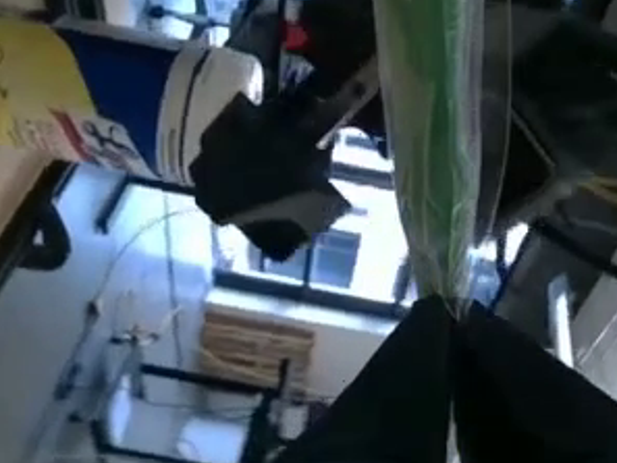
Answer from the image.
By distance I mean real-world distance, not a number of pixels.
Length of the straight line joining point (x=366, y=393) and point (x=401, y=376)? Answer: Around 0.006 metres.
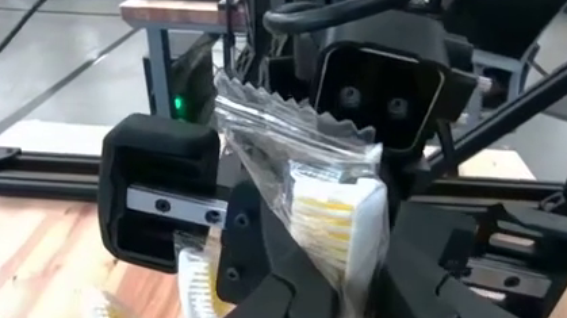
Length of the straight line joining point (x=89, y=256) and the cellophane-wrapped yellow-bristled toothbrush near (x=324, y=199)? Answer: Around 0.417 metres.
